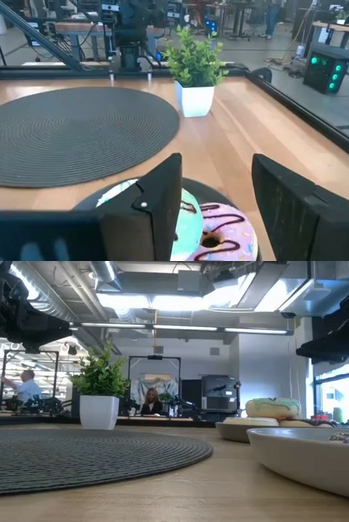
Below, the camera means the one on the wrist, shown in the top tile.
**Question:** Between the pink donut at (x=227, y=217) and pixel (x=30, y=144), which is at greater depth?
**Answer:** Pixel (x=30, y=144)

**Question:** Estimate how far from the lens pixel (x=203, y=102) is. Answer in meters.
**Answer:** 0.472 meters

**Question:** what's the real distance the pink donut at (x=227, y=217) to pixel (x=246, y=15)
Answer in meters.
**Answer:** 4.356 meters

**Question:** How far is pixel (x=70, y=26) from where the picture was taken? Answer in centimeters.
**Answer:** 193.6 centimeters

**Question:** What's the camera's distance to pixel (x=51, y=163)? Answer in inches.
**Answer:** 13.7 inches

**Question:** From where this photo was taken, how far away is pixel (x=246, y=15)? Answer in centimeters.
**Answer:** 388.8 centimeters

